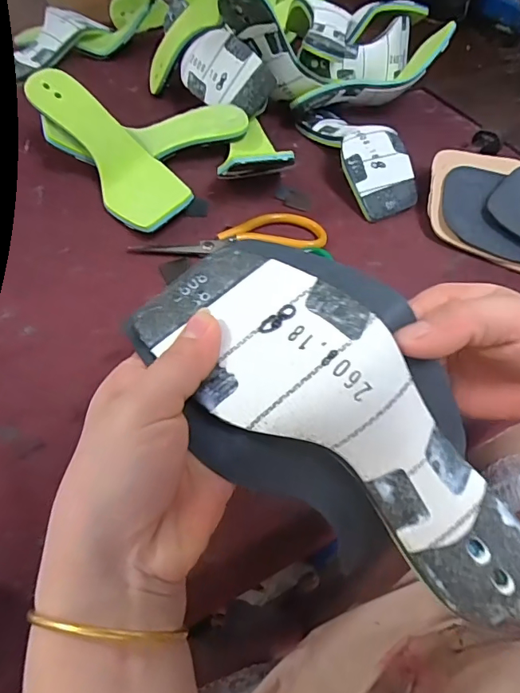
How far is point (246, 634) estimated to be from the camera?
60.8cm

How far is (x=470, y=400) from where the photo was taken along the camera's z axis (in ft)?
0.838

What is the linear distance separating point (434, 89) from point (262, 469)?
2.239 feet

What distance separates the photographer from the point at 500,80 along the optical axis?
715 millimetres

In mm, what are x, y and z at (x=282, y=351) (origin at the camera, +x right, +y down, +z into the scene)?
(10, 2, 207)

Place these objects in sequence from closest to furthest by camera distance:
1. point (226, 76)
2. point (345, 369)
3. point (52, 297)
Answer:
point (345, 369)
point (52, 297)
point (226, 76)

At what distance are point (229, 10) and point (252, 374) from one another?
0.479 metres

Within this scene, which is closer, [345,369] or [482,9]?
[345,369]

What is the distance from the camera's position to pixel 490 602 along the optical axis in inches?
8.36

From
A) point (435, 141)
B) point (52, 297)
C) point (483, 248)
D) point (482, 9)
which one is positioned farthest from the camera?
point (482, 9)

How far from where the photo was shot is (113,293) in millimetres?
439

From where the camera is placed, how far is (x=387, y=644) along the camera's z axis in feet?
1.200

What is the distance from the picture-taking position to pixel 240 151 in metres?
0.550

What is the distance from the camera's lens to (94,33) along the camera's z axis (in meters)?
0.701

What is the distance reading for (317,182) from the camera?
55.4cm

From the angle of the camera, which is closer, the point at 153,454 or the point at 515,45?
the point at 153,454

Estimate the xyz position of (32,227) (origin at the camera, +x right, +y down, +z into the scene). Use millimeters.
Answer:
(-229, -120, 473)

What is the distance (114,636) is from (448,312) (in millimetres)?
184

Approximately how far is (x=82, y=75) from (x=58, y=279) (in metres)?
0.391

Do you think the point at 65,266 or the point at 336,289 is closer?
the point at 336,289

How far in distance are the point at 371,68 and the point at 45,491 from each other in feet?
2.091

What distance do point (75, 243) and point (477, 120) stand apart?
565mm

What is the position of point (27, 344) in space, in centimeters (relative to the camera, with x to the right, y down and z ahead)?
(-19.7, -0.2, 39.9)
